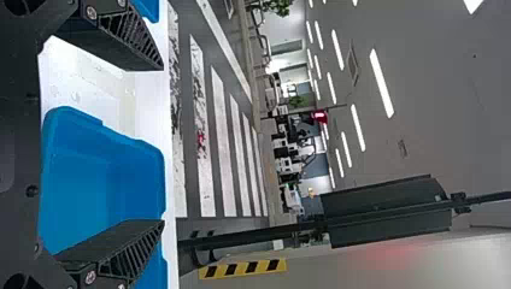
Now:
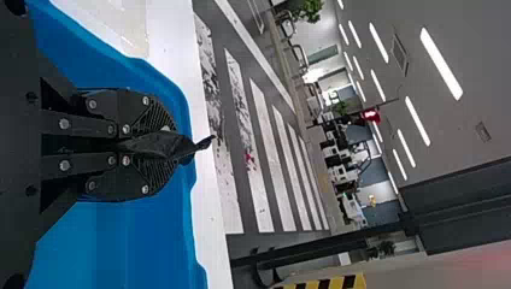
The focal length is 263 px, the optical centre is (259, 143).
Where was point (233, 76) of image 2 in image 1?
[195, 64]
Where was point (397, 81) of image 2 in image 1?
[347, 88]
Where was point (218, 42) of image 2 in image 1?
[184, 28]
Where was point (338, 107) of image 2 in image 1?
[293, 101]
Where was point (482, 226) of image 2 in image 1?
[372, 230]
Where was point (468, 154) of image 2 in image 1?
[390, 164]
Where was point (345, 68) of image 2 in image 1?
[306, 64]
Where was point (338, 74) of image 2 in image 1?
[299, 68]
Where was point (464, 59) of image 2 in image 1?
[399, 85]
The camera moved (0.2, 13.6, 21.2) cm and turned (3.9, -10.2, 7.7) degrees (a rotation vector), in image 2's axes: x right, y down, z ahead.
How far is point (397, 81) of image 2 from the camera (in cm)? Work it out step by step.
In image 1: (347, 88)
Lens distortion: small
Without the rotation = (347, 88) rotated by (-3.9, 10.2, -7.7) degrees = (393, 88)
Shift in y = 88 - 81 = 7 px, too small to triangulate
Depth by eye ≈ 619.1 cm
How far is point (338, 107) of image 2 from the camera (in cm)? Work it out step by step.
In image 1: (293, 101)
Lens distortion: small
Without the rotation = (293, 101) rotated by (-3.9, 10.2, -7.7) degrees = (337, 110)
Shift in y = 110 - 107 = 3 px, too small to triangulate
Depth by eye ≈ 822.3 cm
